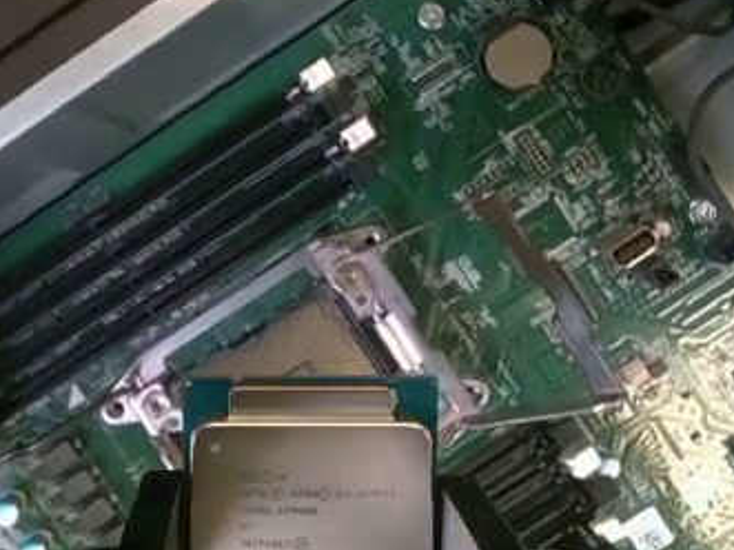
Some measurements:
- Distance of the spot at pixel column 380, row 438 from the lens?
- 140 mm from the camera.
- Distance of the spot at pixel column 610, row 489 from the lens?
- 266 mm from the camera.
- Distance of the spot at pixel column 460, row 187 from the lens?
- 271 mm from the camera.
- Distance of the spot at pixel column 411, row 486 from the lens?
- 139 mm from the camera.
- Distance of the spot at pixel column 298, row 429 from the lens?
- 139 mm from the camera.
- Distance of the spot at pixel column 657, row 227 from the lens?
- 265 mm from the camera.
